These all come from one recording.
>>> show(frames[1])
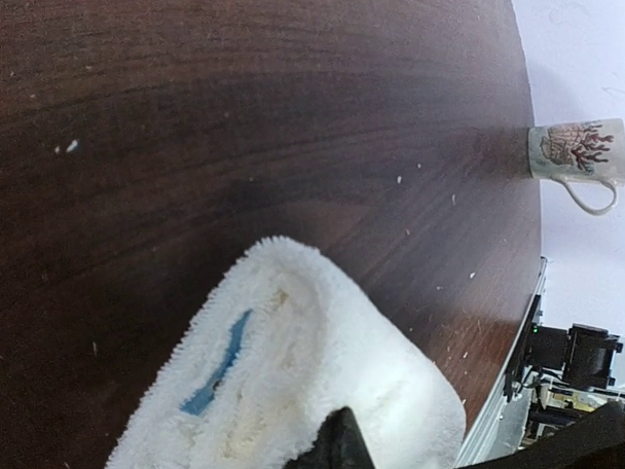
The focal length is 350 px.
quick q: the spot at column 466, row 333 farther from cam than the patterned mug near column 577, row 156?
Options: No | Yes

No

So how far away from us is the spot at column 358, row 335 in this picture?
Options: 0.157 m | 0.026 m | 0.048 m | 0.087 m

0.087 m

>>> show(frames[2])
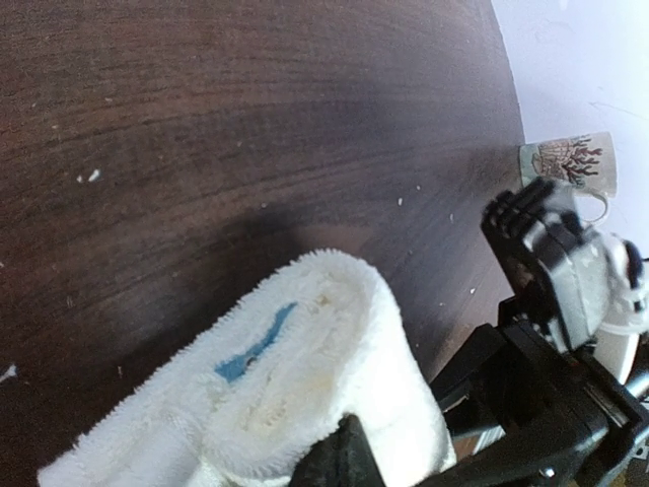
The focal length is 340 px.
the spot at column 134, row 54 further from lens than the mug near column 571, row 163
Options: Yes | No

No

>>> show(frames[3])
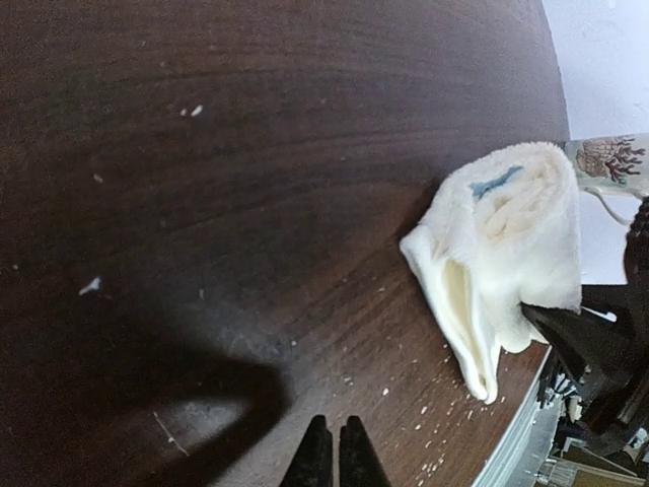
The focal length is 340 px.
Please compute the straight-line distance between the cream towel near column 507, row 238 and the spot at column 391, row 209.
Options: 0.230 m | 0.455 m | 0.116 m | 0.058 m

0.058 m

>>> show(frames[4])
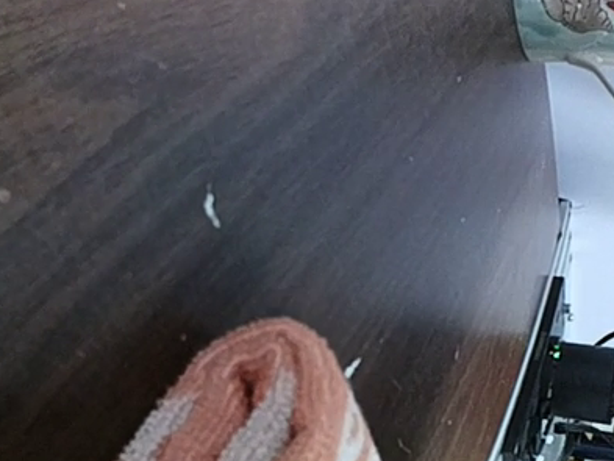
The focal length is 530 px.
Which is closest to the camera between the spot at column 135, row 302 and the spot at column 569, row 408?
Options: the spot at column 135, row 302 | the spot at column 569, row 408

the spot at column 135, row 302

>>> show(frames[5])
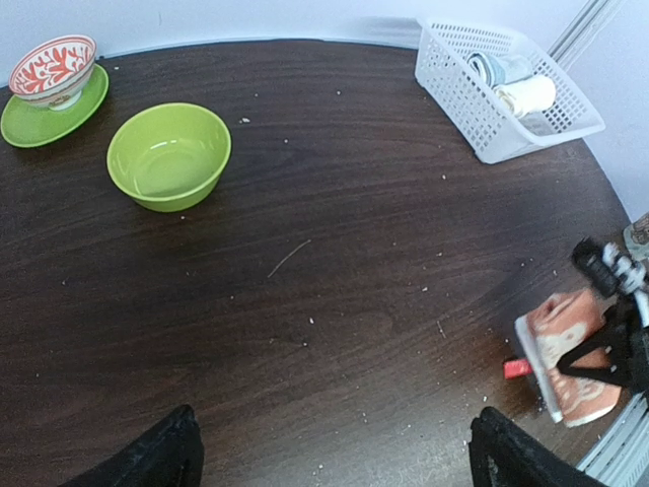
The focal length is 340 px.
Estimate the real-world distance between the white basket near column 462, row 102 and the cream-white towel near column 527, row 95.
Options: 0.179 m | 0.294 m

0.179 m

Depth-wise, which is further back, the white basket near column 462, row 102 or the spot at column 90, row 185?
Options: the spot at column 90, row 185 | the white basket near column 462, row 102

the white basket near column 462, row 102

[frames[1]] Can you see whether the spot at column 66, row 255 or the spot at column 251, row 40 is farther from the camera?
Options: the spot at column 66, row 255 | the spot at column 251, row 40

the spot at column 251, row 40

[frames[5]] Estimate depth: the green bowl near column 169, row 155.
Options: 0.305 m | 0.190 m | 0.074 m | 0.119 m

0.305 m

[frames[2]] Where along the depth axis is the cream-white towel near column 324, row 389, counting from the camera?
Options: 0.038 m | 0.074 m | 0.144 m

0.074 m

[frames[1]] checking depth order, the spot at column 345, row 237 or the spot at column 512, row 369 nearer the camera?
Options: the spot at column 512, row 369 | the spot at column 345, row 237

the spot at column 345, row 237

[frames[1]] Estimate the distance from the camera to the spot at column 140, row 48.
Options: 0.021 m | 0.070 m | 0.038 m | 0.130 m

0.070 m

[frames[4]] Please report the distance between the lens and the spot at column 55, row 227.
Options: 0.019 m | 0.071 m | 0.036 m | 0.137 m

0.071 m

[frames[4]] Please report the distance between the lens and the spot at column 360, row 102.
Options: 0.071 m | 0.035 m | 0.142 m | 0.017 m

0.142 m

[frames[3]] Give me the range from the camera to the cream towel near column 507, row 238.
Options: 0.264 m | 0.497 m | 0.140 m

0.140 m

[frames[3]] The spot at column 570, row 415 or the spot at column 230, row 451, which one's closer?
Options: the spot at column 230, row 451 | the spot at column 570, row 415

the spot at column 230, row 451

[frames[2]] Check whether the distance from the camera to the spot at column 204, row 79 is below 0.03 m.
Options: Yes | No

No

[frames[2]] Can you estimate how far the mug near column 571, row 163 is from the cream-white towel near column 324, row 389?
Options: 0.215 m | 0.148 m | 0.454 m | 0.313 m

0.454 m

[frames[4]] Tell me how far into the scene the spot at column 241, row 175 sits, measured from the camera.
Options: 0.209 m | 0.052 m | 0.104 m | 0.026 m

0.104 m

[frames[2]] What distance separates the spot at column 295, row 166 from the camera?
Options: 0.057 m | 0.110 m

0.110 m

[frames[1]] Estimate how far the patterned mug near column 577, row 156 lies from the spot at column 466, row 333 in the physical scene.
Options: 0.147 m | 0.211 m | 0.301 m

0.301 m

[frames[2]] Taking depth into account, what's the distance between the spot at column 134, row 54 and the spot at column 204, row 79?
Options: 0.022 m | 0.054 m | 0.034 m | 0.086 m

0.022 m

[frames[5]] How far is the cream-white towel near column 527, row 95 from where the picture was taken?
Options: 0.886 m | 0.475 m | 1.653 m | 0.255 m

0.475 m

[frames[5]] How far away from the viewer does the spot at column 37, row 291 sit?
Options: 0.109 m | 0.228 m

0.228 m

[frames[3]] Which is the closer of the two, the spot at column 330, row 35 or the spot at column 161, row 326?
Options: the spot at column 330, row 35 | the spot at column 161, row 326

the spot at column 161, row 326

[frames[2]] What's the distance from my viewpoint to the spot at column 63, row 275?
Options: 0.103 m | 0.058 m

0.058 m

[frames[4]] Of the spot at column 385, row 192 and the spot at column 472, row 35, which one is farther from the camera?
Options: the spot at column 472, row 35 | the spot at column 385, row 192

the spot at column 472, row 35

